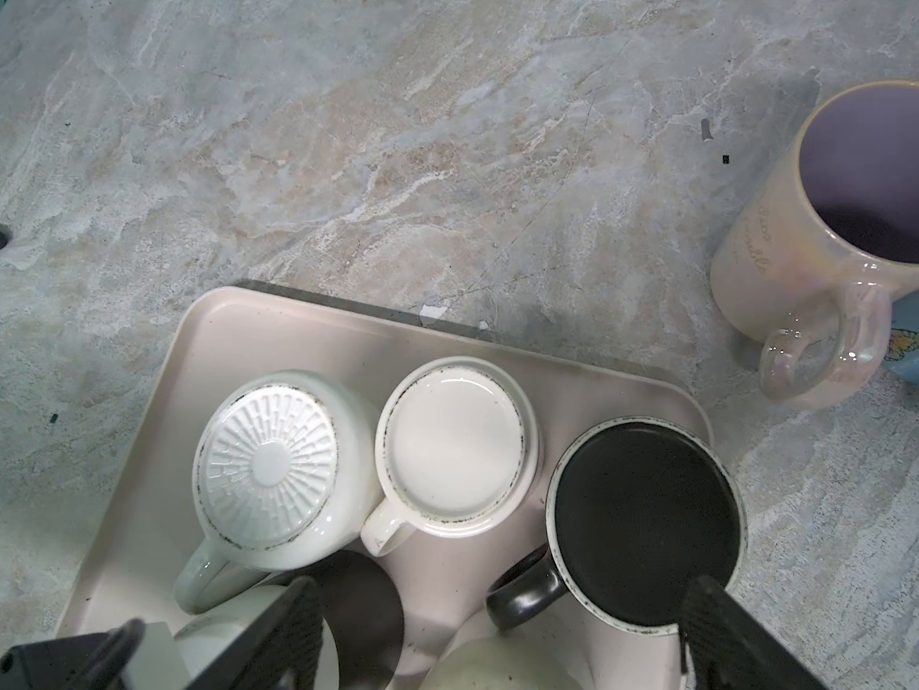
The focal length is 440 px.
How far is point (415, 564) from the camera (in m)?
0.28
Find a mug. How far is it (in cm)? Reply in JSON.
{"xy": [888, 196], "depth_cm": 24.0}
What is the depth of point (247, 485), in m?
0.21
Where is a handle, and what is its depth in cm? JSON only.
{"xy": [862, 299], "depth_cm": 18.9}
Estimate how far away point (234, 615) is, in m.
0.19
